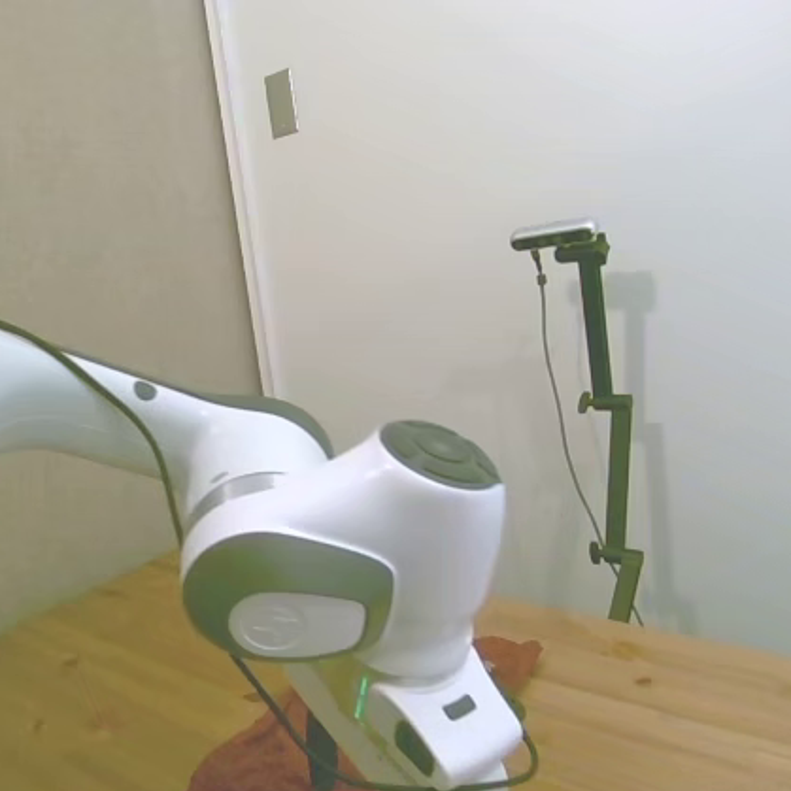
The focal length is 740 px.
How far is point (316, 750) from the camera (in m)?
0.57
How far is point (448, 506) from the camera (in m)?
0.37
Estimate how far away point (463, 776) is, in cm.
40.5
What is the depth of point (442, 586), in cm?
39.0
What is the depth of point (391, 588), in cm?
38.5
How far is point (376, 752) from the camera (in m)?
0.48
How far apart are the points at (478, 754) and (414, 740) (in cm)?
3.6
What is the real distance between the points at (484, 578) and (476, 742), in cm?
9.4
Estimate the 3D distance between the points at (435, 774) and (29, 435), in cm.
29.7
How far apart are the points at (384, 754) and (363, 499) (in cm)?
19.8
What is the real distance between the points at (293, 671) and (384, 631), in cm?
17.0
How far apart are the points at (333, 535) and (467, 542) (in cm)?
7.0
